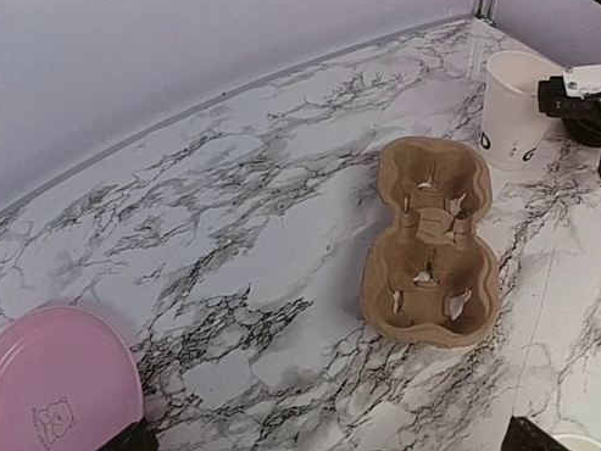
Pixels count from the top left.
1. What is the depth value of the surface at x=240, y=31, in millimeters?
~519 millimeters.
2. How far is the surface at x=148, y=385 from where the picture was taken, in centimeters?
~30.7 centimeters.
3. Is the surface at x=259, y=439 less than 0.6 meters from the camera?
Yes.
